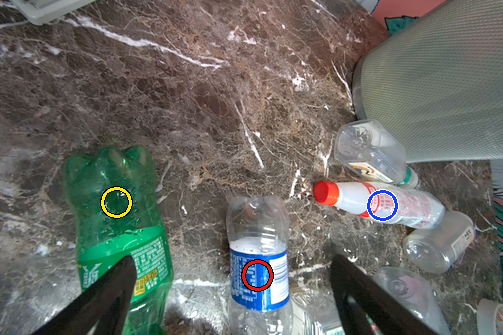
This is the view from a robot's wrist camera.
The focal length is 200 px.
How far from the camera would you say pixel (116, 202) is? 5.5 inches
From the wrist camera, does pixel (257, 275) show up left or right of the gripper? Right
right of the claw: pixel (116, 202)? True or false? False
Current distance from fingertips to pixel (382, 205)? 10.6 inches
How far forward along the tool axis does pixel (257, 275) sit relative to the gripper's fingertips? 1.9 inches
